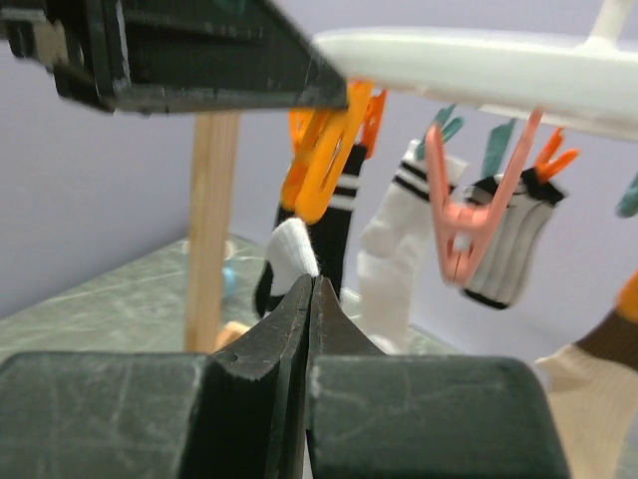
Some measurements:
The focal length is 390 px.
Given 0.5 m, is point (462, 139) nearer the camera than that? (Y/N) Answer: N
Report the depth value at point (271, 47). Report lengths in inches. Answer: 5.7 in
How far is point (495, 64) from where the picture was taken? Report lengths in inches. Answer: 4.5 in
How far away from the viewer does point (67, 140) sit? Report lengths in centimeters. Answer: 58.6 cm
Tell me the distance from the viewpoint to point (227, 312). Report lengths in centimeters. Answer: 67.7 cm
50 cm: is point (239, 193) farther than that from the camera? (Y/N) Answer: Y
